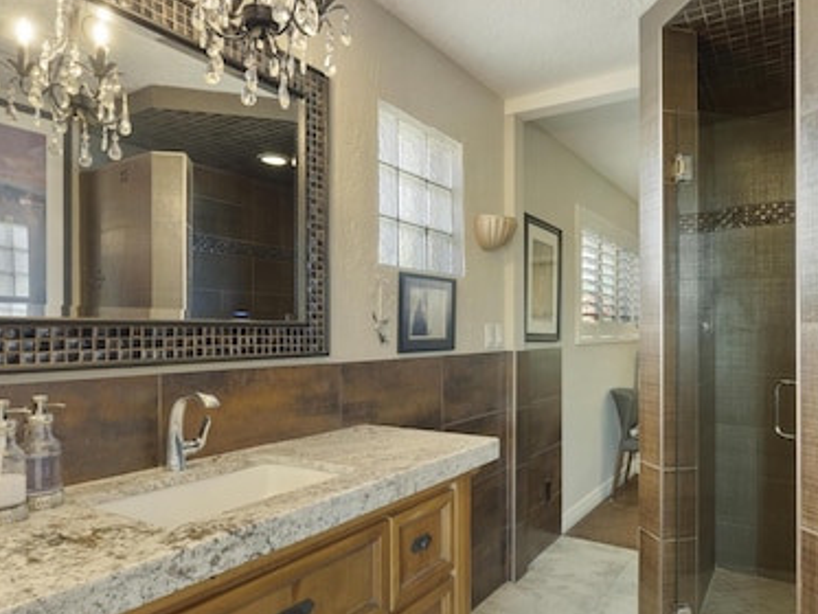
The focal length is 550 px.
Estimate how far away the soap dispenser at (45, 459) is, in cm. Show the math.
Edge pixels: (43, 394), (43, 509)
True size ≈ 21.4 cm
Size in pixels = 509 − 394 = 115 px
Distance from the camera = focal length × true size ÷ size in pixels = 550 × 21.4 ÷ 115 = 102.3 cm
